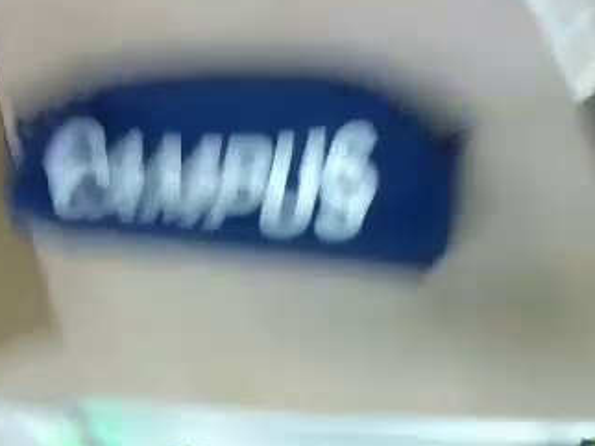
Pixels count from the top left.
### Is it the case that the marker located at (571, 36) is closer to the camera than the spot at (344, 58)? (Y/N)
Y

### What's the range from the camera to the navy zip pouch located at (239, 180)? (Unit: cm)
26.4 cm

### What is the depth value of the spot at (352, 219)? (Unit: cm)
25.0 cm

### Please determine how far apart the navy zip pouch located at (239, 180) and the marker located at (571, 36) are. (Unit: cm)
15.4 cm

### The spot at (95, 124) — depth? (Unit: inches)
11.6 in

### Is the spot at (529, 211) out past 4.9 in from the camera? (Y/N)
Y

